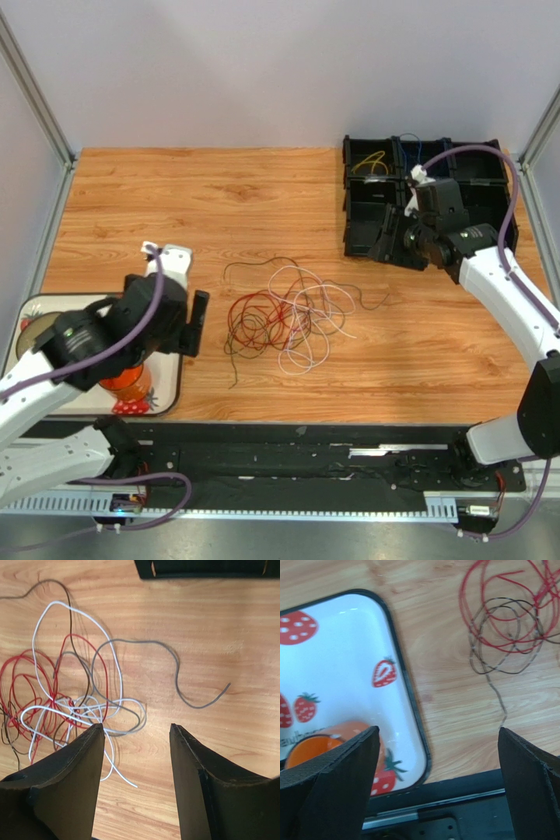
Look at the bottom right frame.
> How far forward until the jaws are level with the orange cup near (313, 746)?
4.7 cm.
> how far sideways is the orange cup near (313, 746) from the tool tip
12.8 cm left.
